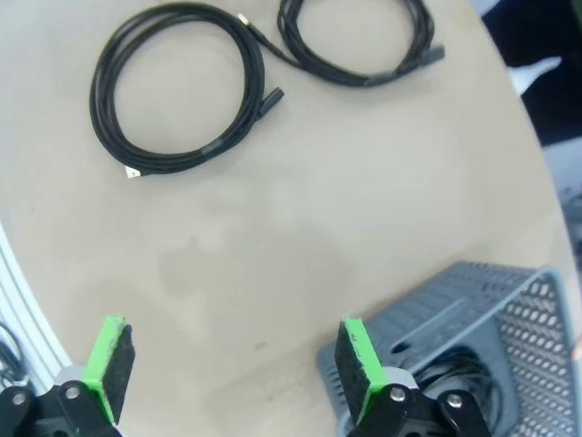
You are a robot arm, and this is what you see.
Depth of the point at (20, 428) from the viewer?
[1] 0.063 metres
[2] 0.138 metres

1

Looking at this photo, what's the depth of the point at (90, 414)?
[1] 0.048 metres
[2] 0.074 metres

2

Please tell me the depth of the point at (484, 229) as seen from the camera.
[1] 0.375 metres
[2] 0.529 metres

1

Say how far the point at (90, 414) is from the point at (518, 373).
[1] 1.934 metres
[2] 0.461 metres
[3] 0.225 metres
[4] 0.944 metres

2

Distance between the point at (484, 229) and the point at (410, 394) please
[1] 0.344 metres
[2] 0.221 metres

1

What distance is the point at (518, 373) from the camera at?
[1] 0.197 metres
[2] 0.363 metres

2

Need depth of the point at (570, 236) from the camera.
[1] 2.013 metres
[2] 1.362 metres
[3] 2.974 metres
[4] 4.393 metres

2

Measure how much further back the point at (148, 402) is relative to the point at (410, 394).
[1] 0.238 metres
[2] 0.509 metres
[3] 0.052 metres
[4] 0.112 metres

1

